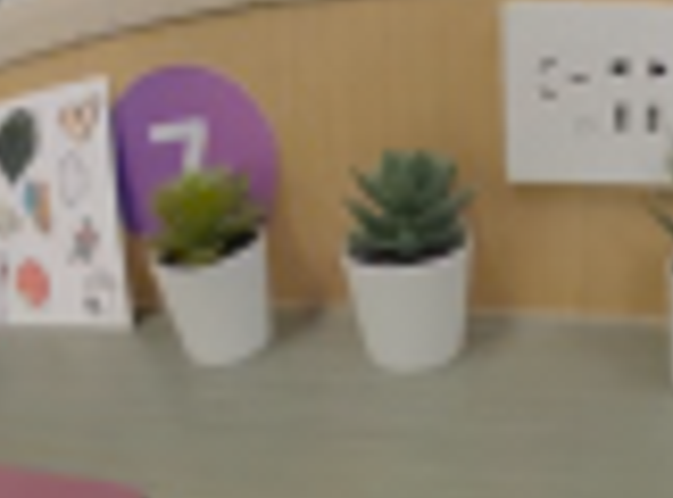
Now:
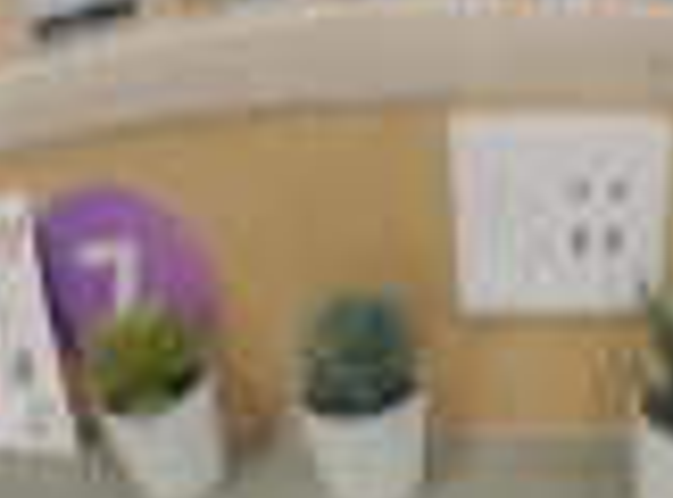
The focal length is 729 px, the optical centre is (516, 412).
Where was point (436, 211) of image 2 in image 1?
[487, 88]
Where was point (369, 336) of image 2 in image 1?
[416, 189]
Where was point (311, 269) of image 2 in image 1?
[368, 144]
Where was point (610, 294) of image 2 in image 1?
[649, 169]
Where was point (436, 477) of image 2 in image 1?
[477, 344]
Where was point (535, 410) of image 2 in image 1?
[578, 295]
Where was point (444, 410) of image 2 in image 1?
[489, 292]
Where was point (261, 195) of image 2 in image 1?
[326, 72]
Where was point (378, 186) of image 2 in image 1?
[434, 64]
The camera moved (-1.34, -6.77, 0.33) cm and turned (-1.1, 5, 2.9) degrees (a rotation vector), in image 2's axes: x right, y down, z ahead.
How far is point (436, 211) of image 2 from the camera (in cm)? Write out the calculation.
Same point in image 1: (487, 88)
Lens distortion: too large to triangulate
Estimated depth ≈ 30.6 cm
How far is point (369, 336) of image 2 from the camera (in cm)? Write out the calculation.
Same point in image 1: (416, 189)
Lens distortion: too large to triangulate
Estimated depth ≈ 29.3 cm
